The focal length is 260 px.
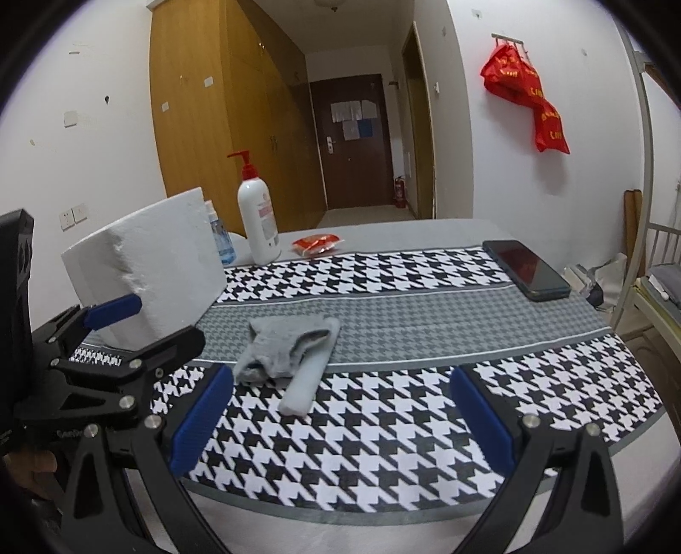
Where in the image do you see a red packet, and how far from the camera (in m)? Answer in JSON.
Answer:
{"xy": [317, 243], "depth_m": 0.421}

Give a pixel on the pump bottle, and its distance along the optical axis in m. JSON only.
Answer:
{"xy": [257, 212], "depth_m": 0.390}

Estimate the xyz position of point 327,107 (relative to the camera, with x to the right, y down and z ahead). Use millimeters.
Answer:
(-197, -2618, 3069)

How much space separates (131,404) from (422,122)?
2.860 m

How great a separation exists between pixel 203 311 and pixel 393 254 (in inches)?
11.51

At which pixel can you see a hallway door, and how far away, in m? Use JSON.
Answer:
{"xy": [350, 141], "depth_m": 3.314}

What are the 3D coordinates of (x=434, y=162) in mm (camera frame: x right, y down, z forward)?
(734, -1001, 1782)

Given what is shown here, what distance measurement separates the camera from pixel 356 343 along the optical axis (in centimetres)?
24.0

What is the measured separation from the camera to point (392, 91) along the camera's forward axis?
112.02 inches

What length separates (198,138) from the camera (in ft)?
3.906

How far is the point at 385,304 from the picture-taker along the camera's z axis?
0.289m

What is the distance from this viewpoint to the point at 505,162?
1011 mm

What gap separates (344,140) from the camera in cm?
331.6

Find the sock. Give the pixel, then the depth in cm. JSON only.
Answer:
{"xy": [289, 345], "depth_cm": 20.4}

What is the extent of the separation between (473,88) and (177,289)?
1.405m

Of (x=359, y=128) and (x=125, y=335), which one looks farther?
(x=359, y=128)

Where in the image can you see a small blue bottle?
(219, 238)

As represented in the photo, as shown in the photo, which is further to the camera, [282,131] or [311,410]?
[282,131]

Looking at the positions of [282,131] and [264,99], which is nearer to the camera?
[264,99]

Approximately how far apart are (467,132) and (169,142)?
1747 mm

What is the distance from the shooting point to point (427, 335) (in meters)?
0.234

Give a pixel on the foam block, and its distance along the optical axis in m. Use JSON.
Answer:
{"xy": [149, 264], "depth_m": 0.222}

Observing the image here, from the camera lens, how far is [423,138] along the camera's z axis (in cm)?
224.4
